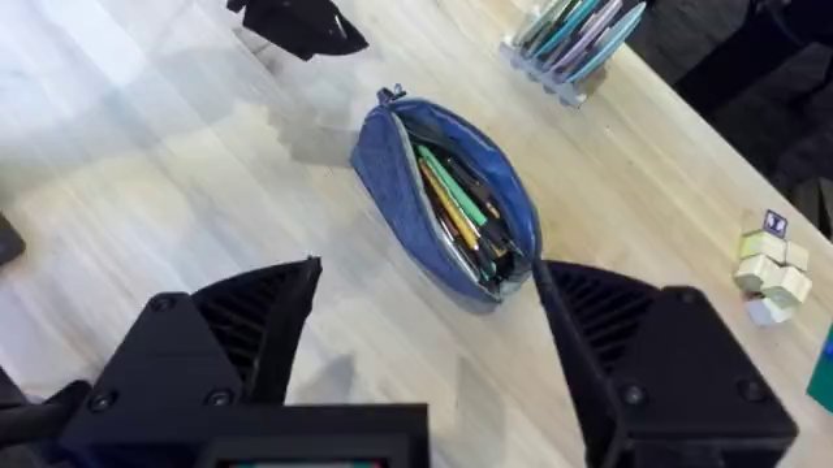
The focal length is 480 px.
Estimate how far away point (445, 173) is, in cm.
50.3
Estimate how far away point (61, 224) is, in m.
0.455
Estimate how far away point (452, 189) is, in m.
0.498
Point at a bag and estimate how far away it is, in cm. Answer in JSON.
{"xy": [409, 124], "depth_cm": 48.4}
